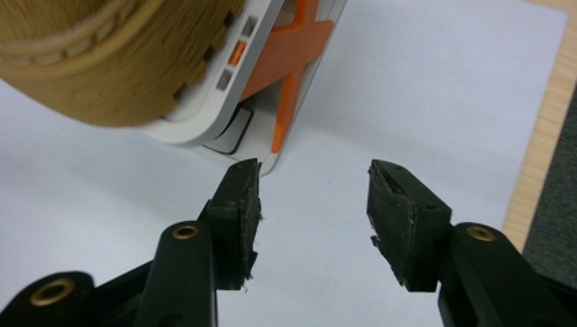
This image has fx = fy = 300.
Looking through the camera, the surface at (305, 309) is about 27.9 centimetres away.
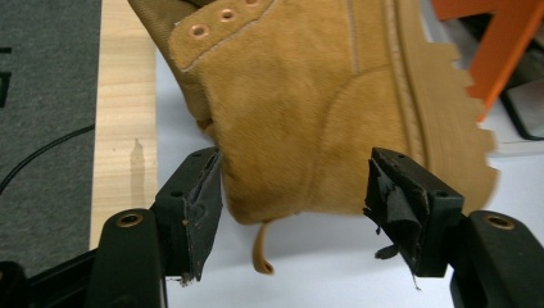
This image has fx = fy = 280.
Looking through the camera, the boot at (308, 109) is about 13.9 centimetres away.
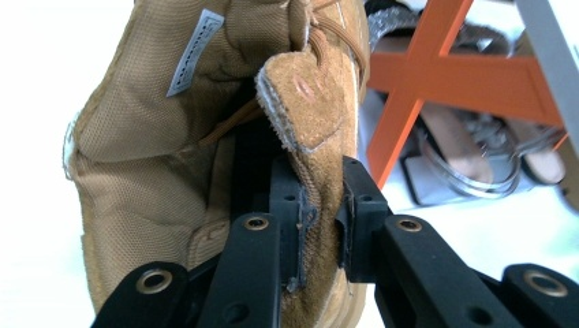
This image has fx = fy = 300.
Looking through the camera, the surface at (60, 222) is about 19.4 centimetres away.
